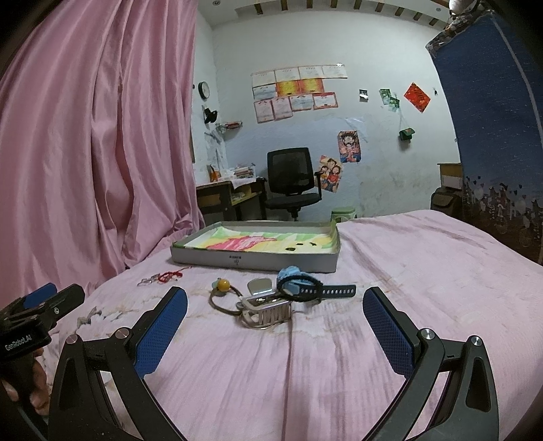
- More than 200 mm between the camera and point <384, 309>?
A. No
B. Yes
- A.
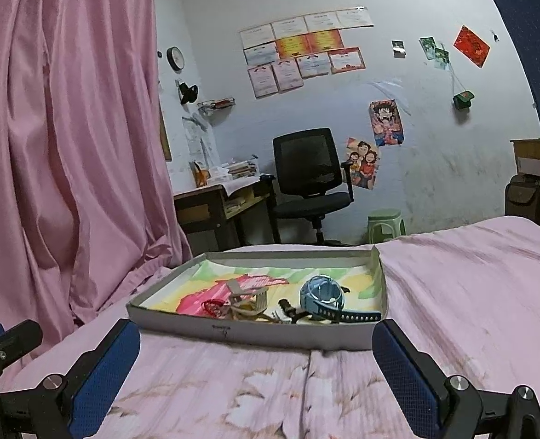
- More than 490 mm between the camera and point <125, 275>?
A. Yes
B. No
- A.
